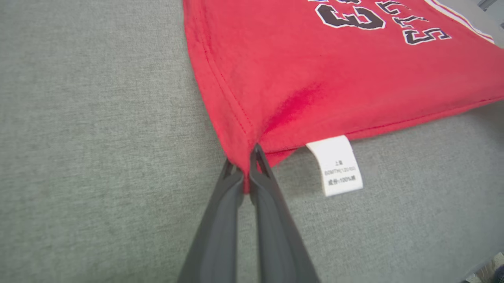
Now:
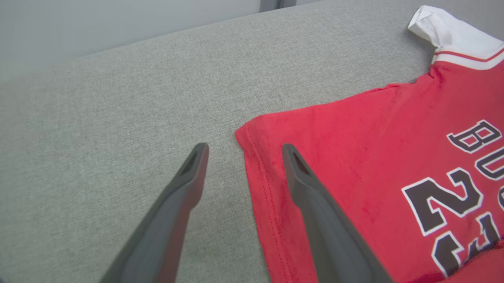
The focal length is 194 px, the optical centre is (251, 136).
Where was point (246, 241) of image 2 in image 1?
[173, 28]
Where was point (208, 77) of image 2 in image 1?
out of view
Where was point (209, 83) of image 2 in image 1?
out of view
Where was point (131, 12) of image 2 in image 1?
out of view
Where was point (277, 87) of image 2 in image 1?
out of view
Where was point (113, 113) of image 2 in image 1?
out of view
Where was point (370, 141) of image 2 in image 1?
out of view
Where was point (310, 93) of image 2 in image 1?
out of view
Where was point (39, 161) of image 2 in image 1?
out of view
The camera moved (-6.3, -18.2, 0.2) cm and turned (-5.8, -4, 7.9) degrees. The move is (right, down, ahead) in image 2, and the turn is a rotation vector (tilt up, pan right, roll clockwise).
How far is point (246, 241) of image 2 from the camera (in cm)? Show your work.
Match in image 1: (173, 28)
Lens distortion: small
Without the rotation = (173, 28) rotated by (5.8, 4, -7.9) degrees = (168, 16)
Parallax in y = 16 - 241 = -225 px
Pixels from centre = 16 - 136 = -120 px
Depth = (focal length * move down - pixels from centre * move ahead) / parallax = (194 * (-18.2) - (-120) * 0.2) / (-225) = (-3530.8 - (-24)) / (-225) = -3506.8 / (-225) = 15.6 cm
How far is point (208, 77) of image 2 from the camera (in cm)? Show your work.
Match in image 1: out of view, so can't triangulate
Depth: about 21.3 cm
